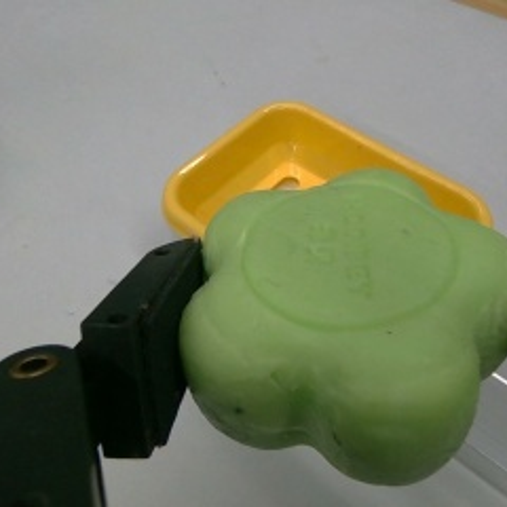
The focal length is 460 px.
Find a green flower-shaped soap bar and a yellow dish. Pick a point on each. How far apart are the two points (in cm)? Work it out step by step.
Green flower-shaped soap bar: at (353, 313), depth ≈ 7.1 cm
Yellow dish: at (288, 148), depth ≈ 24.5 cm
Offset in the image plane ≈ 6.7 cm
Depth offset = 24.5 − 7.1 = 17.4 cm
Total distance = √(offset in the image plane² + depth offset²) = √(6.7² + 17.4²) = 18.6 cm
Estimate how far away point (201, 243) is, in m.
0.094
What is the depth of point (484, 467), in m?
0.171
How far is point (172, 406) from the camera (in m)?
0.075
